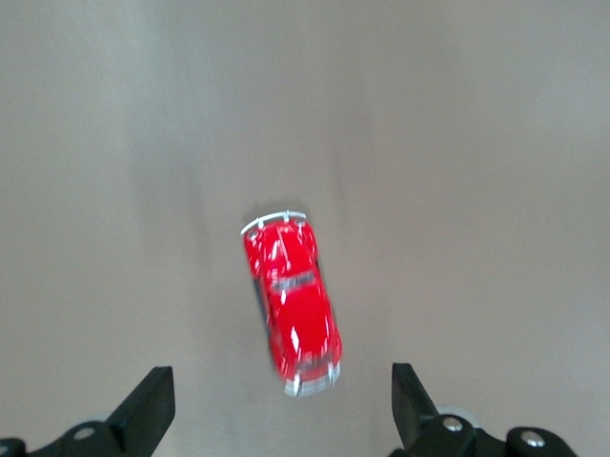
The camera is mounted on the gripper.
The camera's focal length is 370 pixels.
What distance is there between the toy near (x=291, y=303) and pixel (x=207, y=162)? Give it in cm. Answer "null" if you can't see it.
10.6cm

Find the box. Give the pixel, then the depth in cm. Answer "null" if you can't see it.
null

